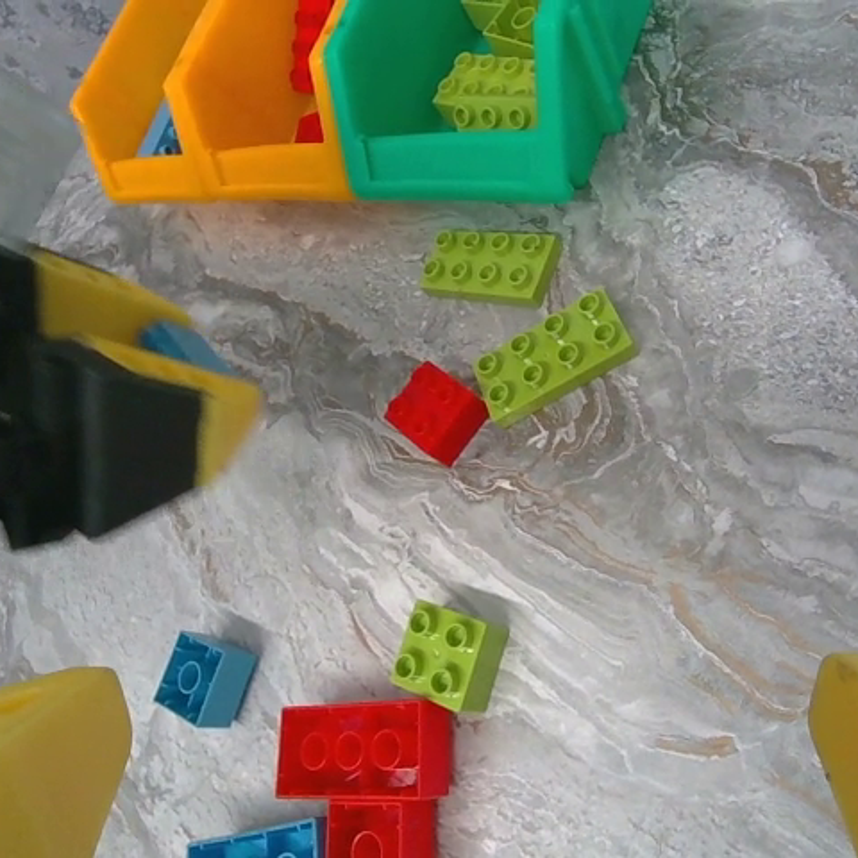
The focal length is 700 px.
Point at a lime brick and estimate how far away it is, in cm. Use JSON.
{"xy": [580, 344], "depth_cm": 27.8}
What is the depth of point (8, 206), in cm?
18.6
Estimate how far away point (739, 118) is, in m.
0.291
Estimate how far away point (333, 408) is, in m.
0.346
